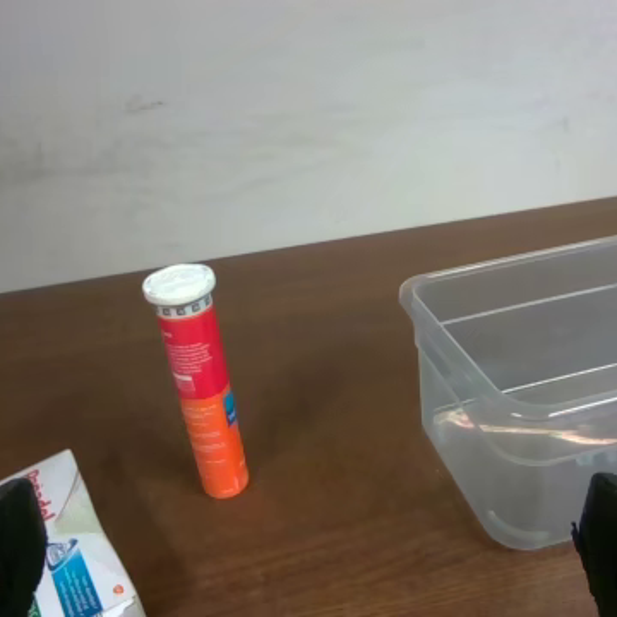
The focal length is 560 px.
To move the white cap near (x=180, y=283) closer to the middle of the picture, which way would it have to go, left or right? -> Right.
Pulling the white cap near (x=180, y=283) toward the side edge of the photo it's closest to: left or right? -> Left.
